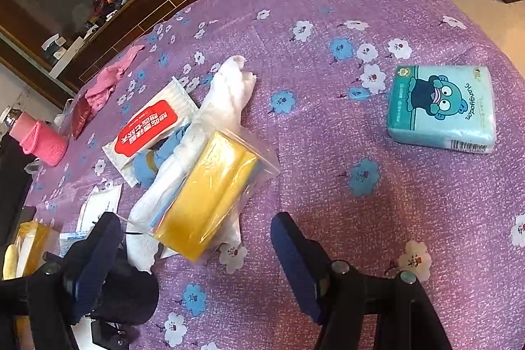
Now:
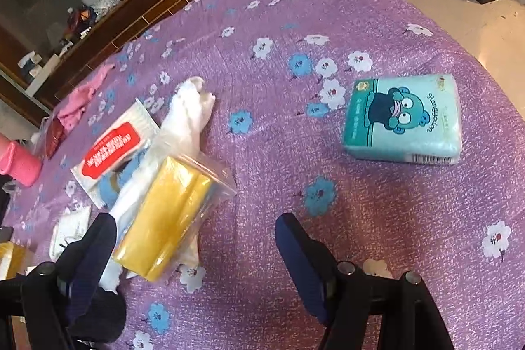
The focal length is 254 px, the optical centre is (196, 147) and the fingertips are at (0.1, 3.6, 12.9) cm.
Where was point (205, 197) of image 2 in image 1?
[250, 175]
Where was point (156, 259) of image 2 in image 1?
[196, 239]
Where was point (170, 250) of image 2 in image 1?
[211, 230]
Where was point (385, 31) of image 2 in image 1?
[422, 21]
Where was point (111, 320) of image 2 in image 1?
[140, 303]
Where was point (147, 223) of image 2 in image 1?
[189, 202]
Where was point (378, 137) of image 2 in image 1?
[420, 122]
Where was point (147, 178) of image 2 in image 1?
[190, 154]
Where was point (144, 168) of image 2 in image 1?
[187, 145]
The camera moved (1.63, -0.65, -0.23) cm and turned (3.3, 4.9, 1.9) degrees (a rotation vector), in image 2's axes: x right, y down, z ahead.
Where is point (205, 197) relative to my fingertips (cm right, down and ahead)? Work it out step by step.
Same point in image 1: (250, 175)
Lens distortion: too large to triangulate
Estimated depth ≈ 16.3 cm
Right of the camera = (x − centre x) × depth / focal length = (205 − 196) × 16.3 / 254 = 0.6 cm
Down from the camera = (y − centre y) × depth / focal length = (197 − 147) × 16.3 / 254 = 3.2 cm
Offset = (right, down, depth) − fingertips = (0.6, 3.2, 16.3) − (0.1, 3.6, 12.9) = (0.5, -0.4, 3.4) cm
Is that point where the fingertips would close? no
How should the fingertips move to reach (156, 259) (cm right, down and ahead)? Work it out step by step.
Same point in image 1: (196, 239)
Lens distortion: too large to triangulate
Estimated depth ≈ 15.0 cm
Right of the camera ≈ -2.5 cm
Down from the camera ≈ 7.2 cm
Offset = (right, down, depth) − fingertips = (-2.5, 7.2, 15.0) − (0.1, 3.6, 12.9) = (-2.6, 3.6, 2.1) cm
Is that point where the fingertips would close? no
